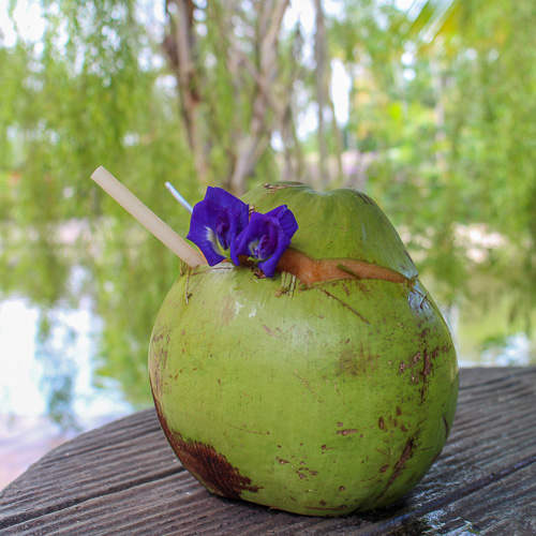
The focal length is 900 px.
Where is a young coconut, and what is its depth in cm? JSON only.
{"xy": [307, 366], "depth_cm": 47.6}
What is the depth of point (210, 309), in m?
0.502
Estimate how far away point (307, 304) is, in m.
0.487
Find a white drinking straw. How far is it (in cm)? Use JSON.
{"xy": [147, 218], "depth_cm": 51.6}
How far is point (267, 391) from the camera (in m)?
0.478
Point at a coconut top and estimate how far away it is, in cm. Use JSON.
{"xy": [336, 224], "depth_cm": 51.2}
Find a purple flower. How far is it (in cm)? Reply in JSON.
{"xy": [218, 225], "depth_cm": 50.3}
